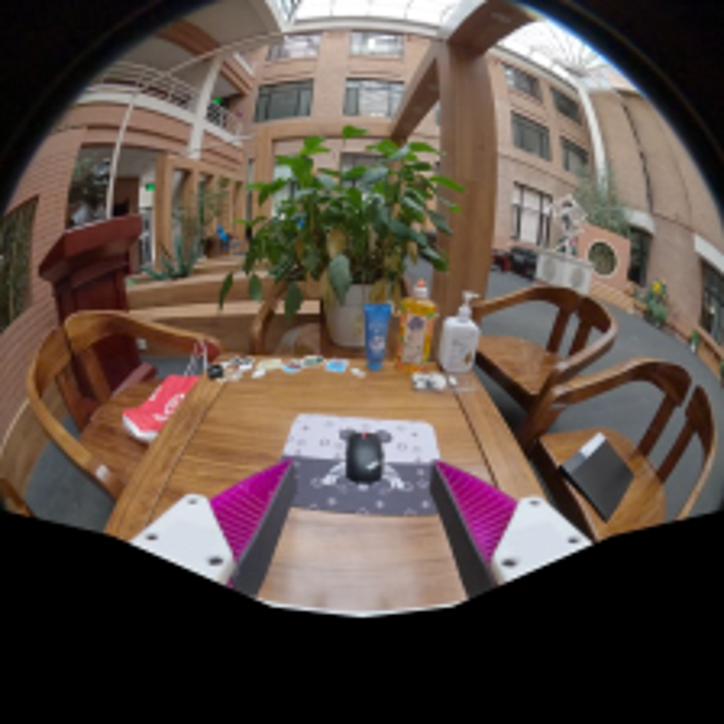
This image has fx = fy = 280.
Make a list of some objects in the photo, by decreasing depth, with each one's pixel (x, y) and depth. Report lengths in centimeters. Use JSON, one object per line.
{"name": "wooden chair", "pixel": [311, 337], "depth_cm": 135.3}
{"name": "wooden chair", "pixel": [525, 370], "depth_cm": 106.2}
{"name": "white pump bottle", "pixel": [460, 334], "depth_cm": 64.0}
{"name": "blue tube", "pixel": [376, 315], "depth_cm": 62.8}
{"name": "orange liquid bottle", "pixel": [418, 315], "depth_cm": 61.6}
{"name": "red paper bag", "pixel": [143, 421], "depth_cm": 59.0}
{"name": "gray mouse pad", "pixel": [315, 444], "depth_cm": 45.5}
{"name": "black computer mouse", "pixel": [363, 450], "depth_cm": 41.7}

